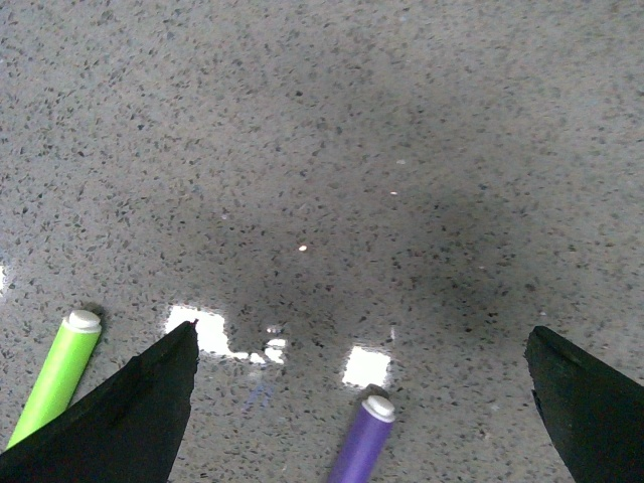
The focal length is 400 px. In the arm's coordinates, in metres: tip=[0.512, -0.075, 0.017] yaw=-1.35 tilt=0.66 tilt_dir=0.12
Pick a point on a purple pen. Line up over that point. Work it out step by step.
Purple pen: pixel (365, 440)
Going straight down, the gripper lands at: (326, 318)
Error right in the picture ≈ 0.017 m
Error up in the picture ≈ -0.049 m
Picture right, in the arm's axes = (cos(yaw), sin(yaw)) = (cos(-1.35), sin(-1.35)) = (0.219, -0.976)
Picture up, in the arm's axes = (-sin(yaw), cos(yaw)) = (0.976, 0.219)
Move = error right * picture right + error up * picture up = 0.017 * (0.219, -0.976) + (-0.049) * (0.976, 0.219) = (-0.044, -0.027) m
Target = tip + move = (0.512, -0.075) + (-0.044, -0.027) = (0.468, -0.102) m
Distance to move = sqrt((-0.044)^2 + (-0.027)^2) = 0.052 m
Lined up before moving (within 0.02 m)? 0.052 >= 0.02, so no
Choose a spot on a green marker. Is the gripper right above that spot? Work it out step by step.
Green marker: pixel (76, 337)
Going straight down, the gripper lands at: (326, 318)
Error right in the picture ≈ -0.101 m
Error up in the picture ≈ -0.009 m
Picture right, in the arm's axes = (cos(yaw), sin(yaw)) = (cos(-1.35), sin(-1.35)) = (0.219, -0.976)
Picture up, in the arm's axes = (-sin(yaw), cos(yaw)) = (0.976, 0.219)
Move = error right * picture right + error up * picture up = -0.101 * (0.219, -0.976) + (-0.009) * (0.976, 0.219) = (-0.031, 0.097) m
Target = tip + move = (0.512, -0.075) + (-0.031, 0.097) = (0.481, 0.022) m
Distance to move = sqrt((-0.031)^2 + 0.097^2) = 0.102 m
Lined up (within 0.02 m)? 0.102 >= 0.02, so no
